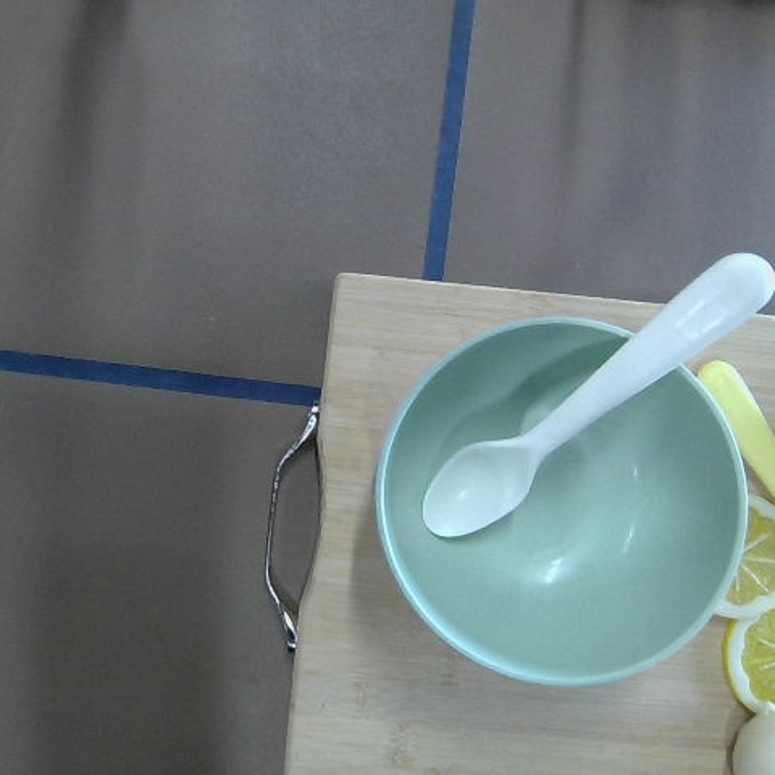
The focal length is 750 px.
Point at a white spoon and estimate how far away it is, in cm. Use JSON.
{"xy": [485, 480], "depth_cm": 31.4}
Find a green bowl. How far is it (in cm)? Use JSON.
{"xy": [606, 572], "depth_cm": 31.4}
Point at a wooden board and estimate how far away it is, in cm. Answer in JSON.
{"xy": [388, 701], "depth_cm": 34.4}
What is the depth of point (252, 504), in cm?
36.3
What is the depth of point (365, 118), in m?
0.374
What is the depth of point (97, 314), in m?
0.367
